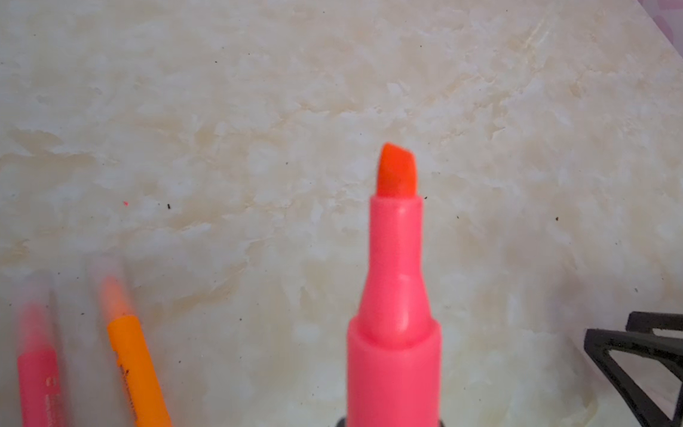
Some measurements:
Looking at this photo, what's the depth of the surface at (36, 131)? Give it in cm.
28.1 cm

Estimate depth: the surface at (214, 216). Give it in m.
0.279 m

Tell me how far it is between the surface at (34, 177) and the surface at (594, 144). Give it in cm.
46.9 cm

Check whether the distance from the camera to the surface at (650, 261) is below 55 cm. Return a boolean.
true

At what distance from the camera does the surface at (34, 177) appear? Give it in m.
0.268 m

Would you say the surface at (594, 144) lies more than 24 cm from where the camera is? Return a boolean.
true

